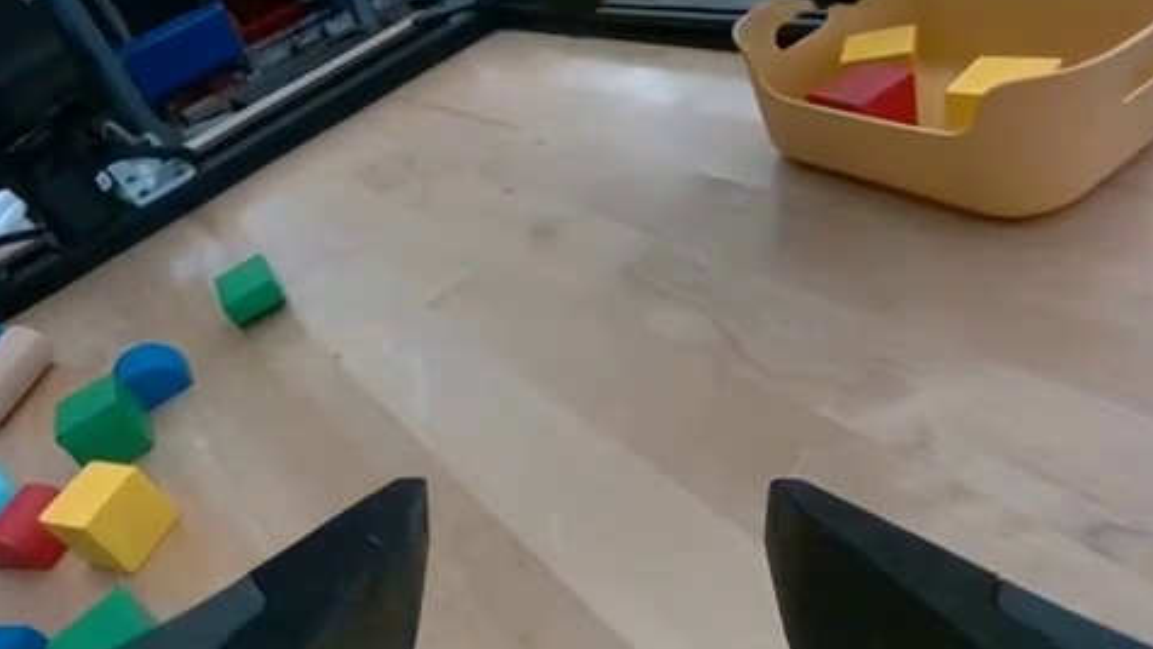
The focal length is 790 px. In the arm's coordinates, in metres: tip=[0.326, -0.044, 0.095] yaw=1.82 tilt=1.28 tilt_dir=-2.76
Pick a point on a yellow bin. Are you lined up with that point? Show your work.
Yellow bin: at (1096, 1)
Spot straight below the gripper: below the image
Error right in the image ≈ 0.191 m
Error up in the image ≈ 0.243 m
Image right, in the arm's axes = (cos(yaw), sin(yaw)) = (cos(1.82), sin(1.82)) = (-0.247, 0.969)
Image up, in the arm's axes = (-sin(yaw), cos(yaw)) = (-0.969, -0.247)
Move = error right × image right + error up × image up = 0.191 × (-0.247, 0.969) + 0.243 × (-0.969, -0.247) = (-0.283, 0.125) m
Goal = tip + move = (0.326, -0.044) + (-0.283, 0.125) = (0.043, 0.081) m
Length of the move = √((-0.283)² + 0.125²) = 0.309 m
Lined up (within 0.02 m)? 0.309 ≥ 0.02, so no
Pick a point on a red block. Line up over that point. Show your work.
Red block: at (15, 546)
Spot straight below the gripper: below the image
Error right in the image ≈ -0.261 m
Error up in the image ≈ 0.126 m
Image right, in the arm's axes = (cos(yaw), sin(yaw)) = (cos(1.82), sin(1.82)) = (-0.247, 0.969)
Image up, in the arm's axes = (-sin(yaw), cos(yaw)) = (-0.969, -0.247)
Move = error right × image right + error up × image up = -0.261 × (-0.247, 0.969) + 0.126 × (-0.969, -0.247) = (-0.058, -0.284) m
Goal = tip + move = (0.326, -0.044) + (-0.058, -0.284) = (0.268, -0.328) m
Length of the move = √((-0.058)² + (-0.284)²) = 0.290 m
Lined up before moving (within 0.02 m)? 0.290 ≥ 0.02, so no
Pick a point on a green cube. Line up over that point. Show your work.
Green cube: at (100, 417)
Spot straight below the gripper: below the image
Error right in the image ≈ -0.238 m
Error up in the image ≈ 0.181 m
Image right, in the arm's axes = (cos(yaw), sin(yaw)) = (cos(1.82), sin(1.82)) = (-0.247, 0.969)
Image up, in the arm's axes = (-sin(yaw), cos(yaw)) = (-0.969, -0.247)
Move = error right × image right + error up × image up = -0.238 × (-0.247, 0.969) + 0.181 × (-0.969, -0.247) = (-0.117, -0.275) m
Goal = tip + move = (0.326, -0.044) + (-0.117, -0.275) = (0.209, -0.319) m
Length of the move = √((-0.117)² + (-0.275)²) = 0.299 m
Lined up before moving (within 0.02 m)? 0.299 ≥ 0.02, so no
